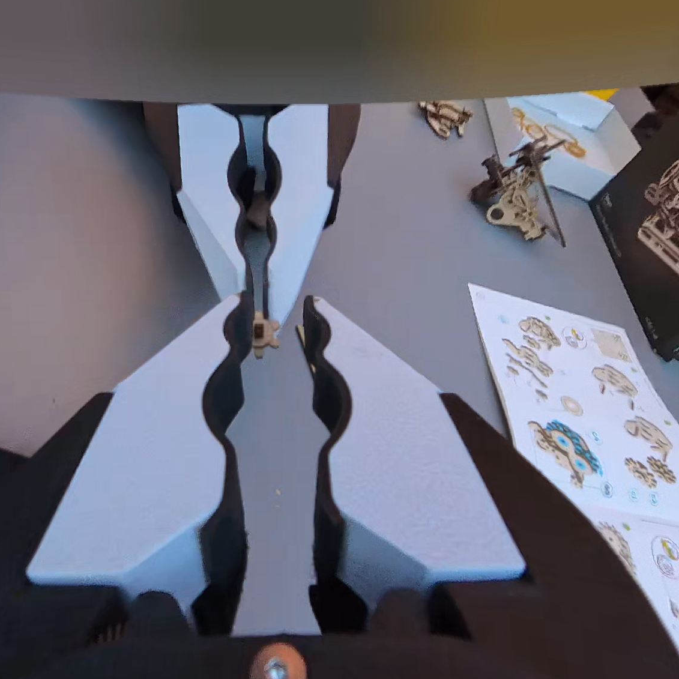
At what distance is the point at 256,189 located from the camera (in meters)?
0.25

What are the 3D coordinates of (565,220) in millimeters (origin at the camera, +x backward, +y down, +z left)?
(-482, -112, -207)

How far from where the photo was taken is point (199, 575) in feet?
0.23

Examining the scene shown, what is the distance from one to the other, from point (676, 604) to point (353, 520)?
0.28 meters

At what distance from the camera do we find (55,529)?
0.07 m

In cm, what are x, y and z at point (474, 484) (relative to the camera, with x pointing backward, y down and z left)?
(-7.9, 2.3, -2.0)

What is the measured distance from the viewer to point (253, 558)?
196 mm

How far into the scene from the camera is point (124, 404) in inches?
3.45

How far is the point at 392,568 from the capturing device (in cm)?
6.7

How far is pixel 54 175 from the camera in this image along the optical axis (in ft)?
0.87

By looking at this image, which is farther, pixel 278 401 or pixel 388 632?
pixel 278 401

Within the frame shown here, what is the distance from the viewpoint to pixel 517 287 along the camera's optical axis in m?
0.39

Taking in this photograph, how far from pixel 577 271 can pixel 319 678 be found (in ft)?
1.45

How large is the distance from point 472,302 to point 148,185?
0.760 ft

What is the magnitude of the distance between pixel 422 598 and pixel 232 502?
0.03 m

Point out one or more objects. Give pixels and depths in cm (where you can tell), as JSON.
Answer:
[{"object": "partly built wooden model", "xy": [514, 192], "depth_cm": 41.2}, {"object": "gear", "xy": [265, 332]}]
